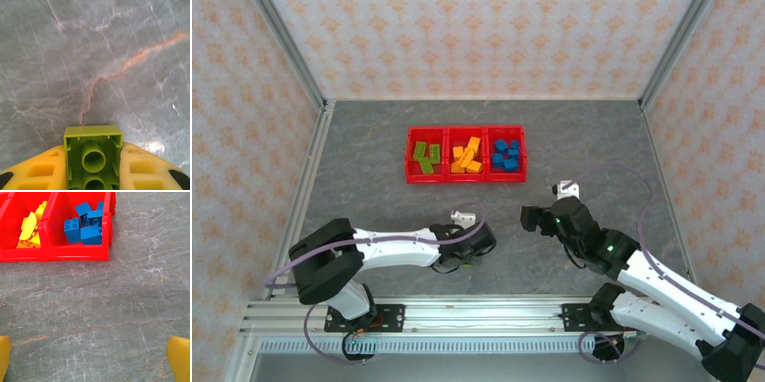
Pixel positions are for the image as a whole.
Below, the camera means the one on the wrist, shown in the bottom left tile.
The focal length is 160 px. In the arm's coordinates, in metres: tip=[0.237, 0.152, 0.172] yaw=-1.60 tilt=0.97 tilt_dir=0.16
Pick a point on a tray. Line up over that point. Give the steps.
Tray: pixel (74, 252)
Going straight down, the gripper lands at: (118, 357)
Error right in the image ≈ -0.058 m
Error up in the image ≈ 0.175 m
Image right, in the arm's axes = (cos(yaw), sin(yaw)) = (cos(-1.60), sin(-1.60)) = (-0.029, -1.000)
Image up, in the arm's axes = (-sin(yaw), cos(yaw)) = (1.000, -0.029)
Move = error right × image right + error up × image up = -0.058 × (-0.029, -1.000) + 0.175 × (1.000, -0.029) = (0.177, 0.053) m
New position = tip + move = (0.237, 0.152) + (0.177, 0.053) = (0.414, 0.205) m
Distance to move = √(0.177² + 0.053²) = 0.185 m
Already lined up (within 0.02 m)? 0.185 ≥ 0.02, so no
